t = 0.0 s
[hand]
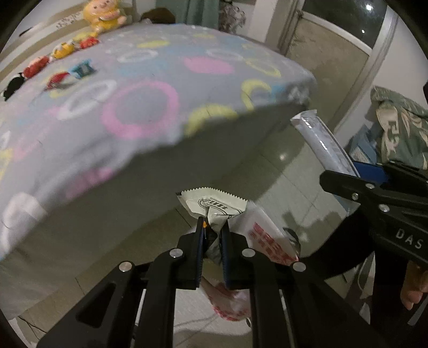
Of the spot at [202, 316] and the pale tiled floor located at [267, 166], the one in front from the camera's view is the spot at [202, 316].
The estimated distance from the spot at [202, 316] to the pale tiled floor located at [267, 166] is 68.2 cm.
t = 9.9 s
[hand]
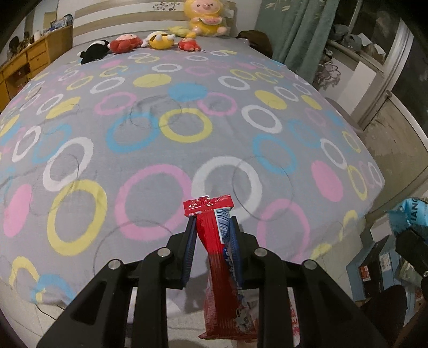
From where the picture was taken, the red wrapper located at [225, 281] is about 8.6 cm away.
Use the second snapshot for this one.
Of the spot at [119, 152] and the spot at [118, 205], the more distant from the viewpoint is the spot at [119, 152].
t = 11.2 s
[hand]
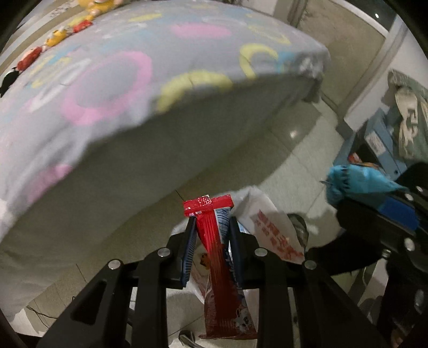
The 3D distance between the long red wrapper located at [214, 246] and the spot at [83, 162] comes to 12.2 cm.
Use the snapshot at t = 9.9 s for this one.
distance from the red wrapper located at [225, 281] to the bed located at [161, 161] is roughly 18.6 cm
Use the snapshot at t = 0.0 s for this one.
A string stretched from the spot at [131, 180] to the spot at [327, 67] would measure 132.3 cm.
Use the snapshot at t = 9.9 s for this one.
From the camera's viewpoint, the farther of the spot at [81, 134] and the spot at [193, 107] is the spot at [193, 107].
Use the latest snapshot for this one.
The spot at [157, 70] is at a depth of 12.5 cm.
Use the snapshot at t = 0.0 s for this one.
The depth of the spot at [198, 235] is 9.1 cm.
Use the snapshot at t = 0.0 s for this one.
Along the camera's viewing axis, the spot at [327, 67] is 73.1 cm out.
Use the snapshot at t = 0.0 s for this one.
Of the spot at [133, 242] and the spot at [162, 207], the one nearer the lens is the spot at [162, 207].
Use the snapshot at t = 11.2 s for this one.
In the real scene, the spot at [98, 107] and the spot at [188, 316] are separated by 56.6 cm, point to point.
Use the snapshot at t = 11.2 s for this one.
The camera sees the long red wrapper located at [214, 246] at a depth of 9.7 cm.
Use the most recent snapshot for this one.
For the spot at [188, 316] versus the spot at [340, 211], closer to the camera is the spot at [340, 211].
